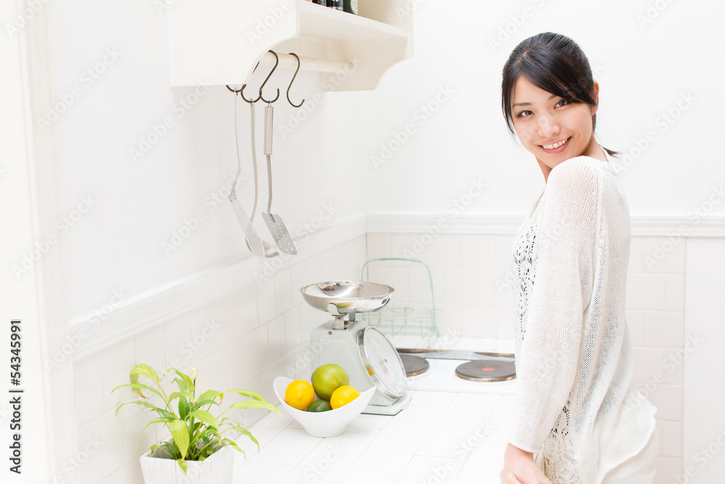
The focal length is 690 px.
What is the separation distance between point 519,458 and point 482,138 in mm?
1448

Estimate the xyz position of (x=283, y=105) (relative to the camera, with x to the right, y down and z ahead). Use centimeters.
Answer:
(-21, -36, 183)

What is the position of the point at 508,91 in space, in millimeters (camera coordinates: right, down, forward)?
(262, -270, 1233)

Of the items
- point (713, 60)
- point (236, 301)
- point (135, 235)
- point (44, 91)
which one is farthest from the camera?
point (713, 60)

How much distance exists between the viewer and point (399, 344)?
90.7 inches

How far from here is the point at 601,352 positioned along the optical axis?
1094mm

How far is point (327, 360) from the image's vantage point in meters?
1.68

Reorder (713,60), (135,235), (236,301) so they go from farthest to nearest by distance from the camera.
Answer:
1. (713,60)
2. (236,301)
3. (135,235)

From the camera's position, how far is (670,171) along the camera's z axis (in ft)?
7.04

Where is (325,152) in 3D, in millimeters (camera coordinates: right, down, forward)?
(-115, -276, 2110)

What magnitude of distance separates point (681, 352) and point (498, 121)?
3.10ft

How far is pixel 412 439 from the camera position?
1.53 metres

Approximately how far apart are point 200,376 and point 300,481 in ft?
1.01

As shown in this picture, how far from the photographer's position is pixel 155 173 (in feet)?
4.31

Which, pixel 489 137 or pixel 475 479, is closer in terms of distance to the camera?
pixel 475 479

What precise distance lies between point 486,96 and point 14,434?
68.9 inches

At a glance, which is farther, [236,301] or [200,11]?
[236,301]

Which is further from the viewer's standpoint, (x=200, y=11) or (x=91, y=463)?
(x=200, y=11)

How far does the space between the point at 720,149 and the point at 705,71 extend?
0.79ft

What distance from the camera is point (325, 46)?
192 centimetres

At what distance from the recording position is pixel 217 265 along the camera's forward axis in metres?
1.53

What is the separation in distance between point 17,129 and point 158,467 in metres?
0.60

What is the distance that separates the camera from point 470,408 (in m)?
1.73
